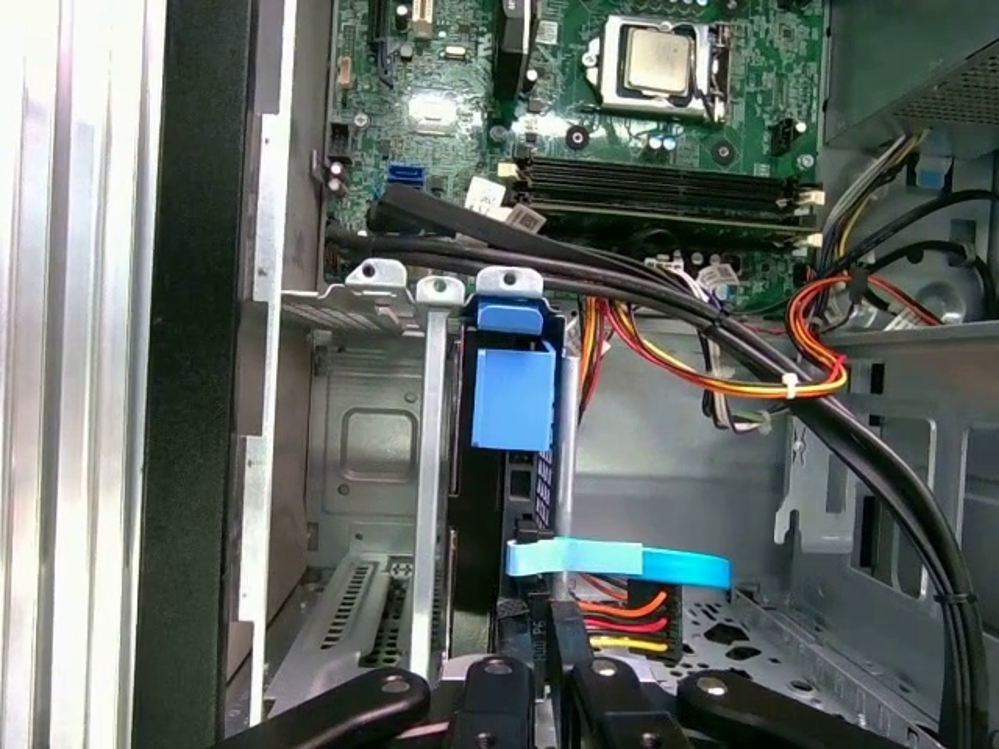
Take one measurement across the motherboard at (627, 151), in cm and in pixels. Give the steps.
Real size ~ 24.2 cm
Endpoints: (328, 145), (815, 155)
Size in pixels = sqrt((815 - 328)**2 + (155 - 145)**2) = 487 px
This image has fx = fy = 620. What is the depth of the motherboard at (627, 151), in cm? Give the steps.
Depth = focal length * real size / size in pixels = 620 * 24.2 / 487 = 30.8 cm
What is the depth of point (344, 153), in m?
0.284
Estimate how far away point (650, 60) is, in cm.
29.8
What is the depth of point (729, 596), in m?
0.325
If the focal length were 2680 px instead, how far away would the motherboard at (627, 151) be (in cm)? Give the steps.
Depth = focal length * real size / size in pixels = 2680 * 24.2 / 487 = 133.2 cm
